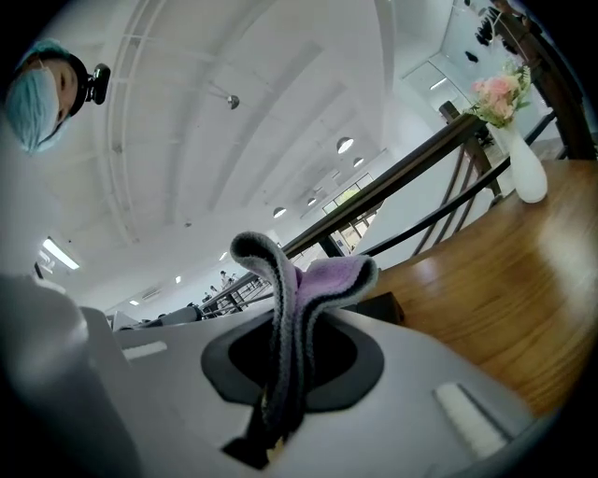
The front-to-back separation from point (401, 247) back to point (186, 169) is 1.01 metres.
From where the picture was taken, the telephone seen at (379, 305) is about 0.23 metres away.
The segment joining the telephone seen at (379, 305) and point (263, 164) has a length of 4.80 metres.
